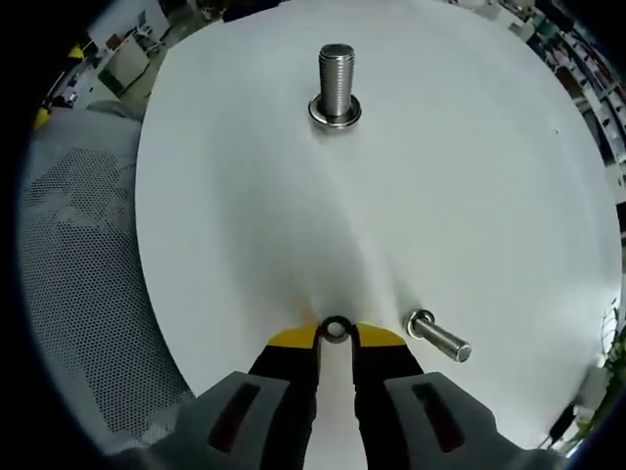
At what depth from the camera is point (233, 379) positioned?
0.169ft

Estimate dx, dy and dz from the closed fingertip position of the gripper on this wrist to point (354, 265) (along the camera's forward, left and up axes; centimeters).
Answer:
(0.0, -0.6, 3.6)

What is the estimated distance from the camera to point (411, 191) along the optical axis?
134 mm

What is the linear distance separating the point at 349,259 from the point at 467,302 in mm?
96

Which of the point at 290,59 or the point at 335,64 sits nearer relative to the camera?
the point at 335,64

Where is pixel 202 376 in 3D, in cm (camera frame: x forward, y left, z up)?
(11.8, 10.3, -11.7)

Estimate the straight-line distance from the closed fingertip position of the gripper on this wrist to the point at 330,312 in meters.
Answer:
0.012

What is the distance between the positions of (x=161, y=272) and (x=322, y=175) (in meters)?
0.153

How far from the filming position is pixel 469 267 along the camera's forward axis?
0.411ft

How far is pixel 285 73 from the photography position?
15.3 cm

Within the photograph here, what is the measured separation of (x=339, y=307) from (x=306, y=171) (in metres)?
0.093

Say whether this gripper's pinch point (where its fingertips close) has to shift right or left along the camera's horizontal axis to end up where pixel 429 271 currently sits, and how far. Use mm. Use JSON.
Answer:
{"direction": "right", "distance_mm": 58}

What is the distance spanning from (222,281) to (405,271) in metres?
0.124

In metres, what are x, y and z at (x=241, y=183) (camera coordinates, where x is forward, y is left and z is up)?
(0.137, 0.062, 0.037)

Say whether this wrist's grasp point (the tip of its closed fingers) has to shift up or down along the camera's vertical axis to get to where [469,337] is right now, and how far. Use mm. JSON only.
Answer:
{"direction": "down", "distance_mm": 24}

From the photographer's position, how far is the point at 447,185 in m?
0.134

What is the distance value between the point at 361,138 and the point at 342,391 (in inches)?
7.24

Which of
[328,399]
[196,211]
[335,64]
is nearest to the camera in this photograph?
[335,64]

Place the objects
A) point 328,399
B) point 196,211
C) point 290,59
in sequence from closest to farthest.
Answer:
point 328,399, point 196,211, point 290,59

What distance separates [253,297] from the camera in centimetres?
12.6

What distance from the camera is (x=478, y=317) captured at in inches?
4.71

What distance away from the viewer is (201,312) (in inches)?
4.93

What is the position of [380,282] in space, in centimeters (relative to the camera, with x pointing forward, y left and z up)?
(12.6, -3.4, -3.0)

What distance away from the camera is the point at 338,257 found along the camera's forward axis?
5.07 inches

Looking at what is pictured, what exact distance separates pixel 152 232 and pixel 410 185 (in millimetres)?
216

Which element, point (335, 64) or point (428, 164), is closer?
point (335, 64)

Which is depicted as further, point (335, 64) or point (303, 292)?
point (303, 292)
